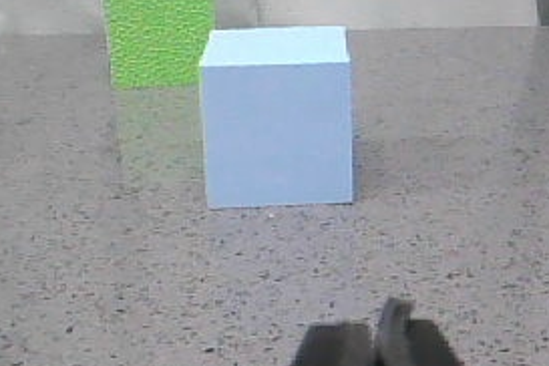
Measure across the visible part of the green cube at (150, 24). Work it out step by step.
Real size ~ 5.9 cm
Edge pixels: (107, 27), (214, 21)
Apparent size = sqrt((214 - 107)**2 + (27 - 21)**2) = 107 px
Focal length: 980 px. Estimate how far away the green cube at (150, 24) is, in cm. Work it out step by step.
Distance = focal length * real size / apparent size = 980 * 5.9 / 107 = 54.0 cm
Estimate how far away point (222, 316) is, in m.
0.32
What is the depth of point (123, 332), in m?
0.32
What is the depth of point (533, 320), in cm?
31.6
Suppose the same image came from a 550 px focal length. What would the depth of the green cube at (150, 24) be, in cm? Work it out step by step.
Distance = focal length * real size / apparent size = 550 * 5.9 / 107 = 30.3 cm
